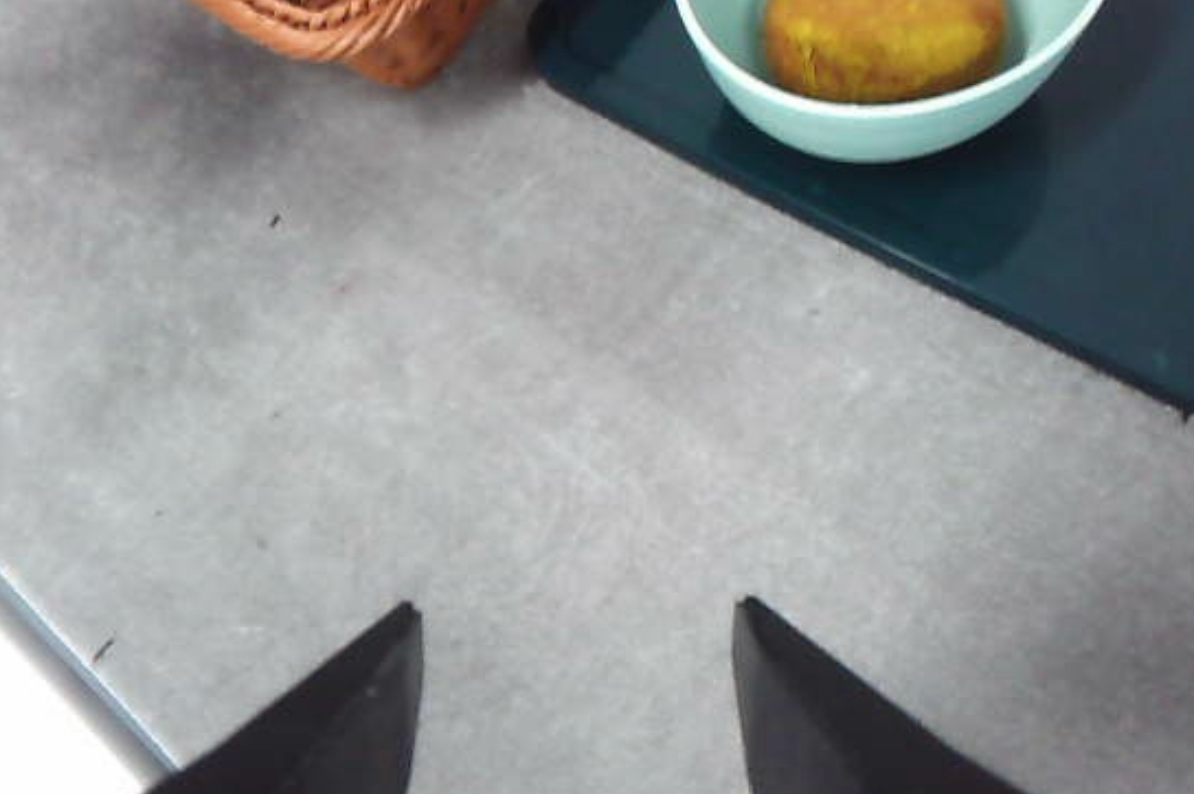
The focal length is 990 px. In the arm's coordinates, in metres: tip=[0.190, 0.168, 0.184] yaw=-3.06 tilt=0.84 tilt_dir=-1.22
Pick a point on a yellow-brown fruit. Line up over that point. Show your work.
Yellow-brown fruit: pixel (883, 16)
Where the gripper would land: (737, 756)
Gap right in the picture ≈ 0.058 m
Gap up in the picture ≈ 0.193 m
Picture right, in the arm's axes = (cos(yaw), sin(yaw)) = (cos(-3.06), sin(-3.06)) = (-0.997, -0.082)
Picture up, in the arm's axes = (-sin(yaw), cos(yaw)) = (0.082, -0.997)
Move = gap right × picture right + gap up × picture up = 0.058 × (-0.997, -0.082) + 0.193 × (0.082, -0.997) = (-0.042, -0.197) m
New position = tip + move = (0.190, 0.168) + (-0.042, -0.197) = (0.148, -0.029) m
Distance to move = √((-0.042)² + (-0.197)²) = 0.201 m
Lined up already (within 0.02 m)? 0.201 ≥ 0.02, so no
